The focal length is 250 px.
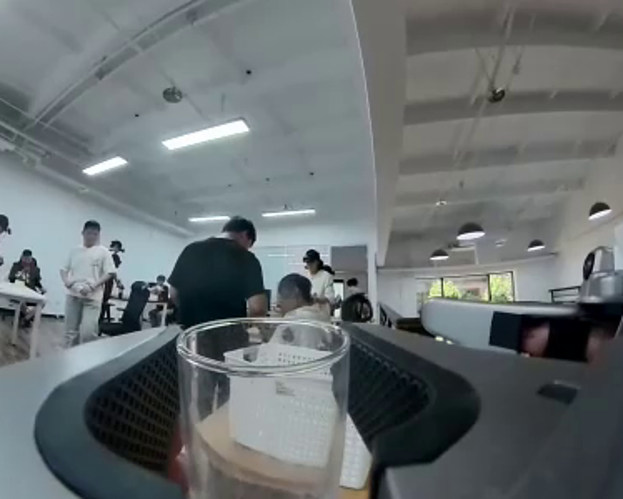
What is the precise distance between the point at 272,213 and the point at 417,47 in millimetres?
4605

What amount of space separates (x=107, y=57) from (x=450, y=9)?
148.65 inches

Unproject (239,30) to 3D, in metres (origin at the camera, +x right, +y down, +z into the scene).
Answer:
(-0.668, -2.269, 1.918)

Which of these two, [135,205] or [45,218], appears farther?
[135,205]

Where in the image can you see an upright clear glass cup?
(264, 468)

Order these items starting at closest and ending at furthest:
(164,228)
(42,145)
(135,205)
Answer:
(42,145), (135,205), (164,228)

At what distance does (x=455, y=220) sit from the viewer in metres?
6.99

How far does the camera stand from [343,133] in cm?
391.8

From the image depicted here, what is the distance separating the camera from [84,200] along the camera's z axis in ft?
13.12

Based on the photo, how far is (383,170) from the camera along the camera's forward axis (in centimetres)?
212.1

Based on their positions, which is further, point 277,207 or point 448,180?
point 277,207

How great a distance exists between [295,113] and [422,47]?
1948 mm

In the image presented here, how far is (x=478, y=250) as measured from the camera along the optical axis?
6915 mm

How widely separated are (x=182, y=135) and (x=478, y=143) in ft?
16.96

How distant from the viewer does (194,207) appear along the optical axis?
21.579 ft

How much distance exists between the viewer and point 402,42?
2.921 ft

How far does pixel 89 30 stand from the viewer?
131.7cm

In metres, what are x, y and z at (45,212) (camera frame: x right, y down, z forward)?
(-5.124, -0.502, 3.198)
